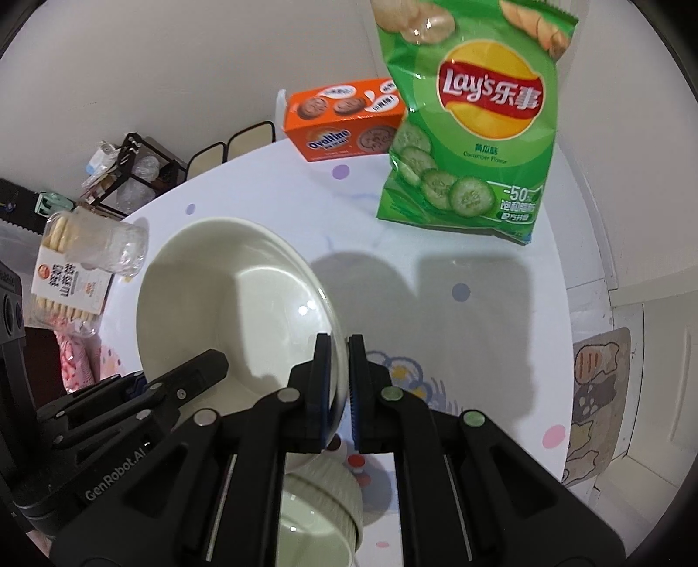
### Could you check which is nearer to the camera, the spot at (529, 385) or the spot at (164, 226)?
the spot at (529, 385)

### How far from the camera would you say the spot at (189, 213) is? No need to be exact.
289 mm

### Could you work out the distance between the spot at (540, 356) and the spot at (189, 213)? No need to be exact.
395 mm

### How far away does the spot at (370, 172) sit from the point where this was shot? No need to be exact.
231 mm

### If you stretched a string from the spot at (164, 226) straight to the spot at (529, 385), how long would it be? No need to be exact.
441 mm

